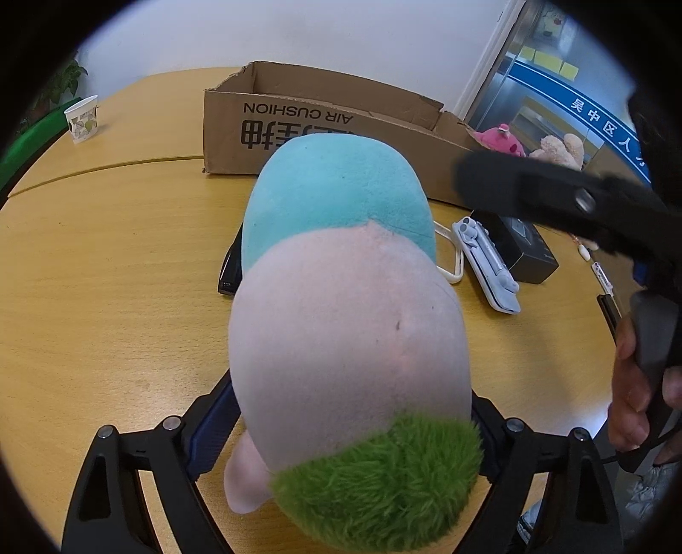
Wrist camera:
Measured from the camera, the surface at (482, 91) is 779 millimeters away.
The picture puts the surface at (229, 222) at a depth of 219 millimeters.
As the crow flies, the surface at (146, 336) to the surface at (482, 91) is 1367 millimeters.
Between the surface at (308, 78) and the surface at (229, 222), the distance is 411 millimeters.
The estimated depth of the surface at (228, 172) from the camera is 224 millimeters.
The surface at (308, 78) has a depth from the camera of 392 millimeters.
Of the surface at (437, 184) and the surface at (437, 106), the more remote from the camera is the surface at (437, 106).
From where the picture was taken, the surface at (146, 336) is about 143 millimeters away.
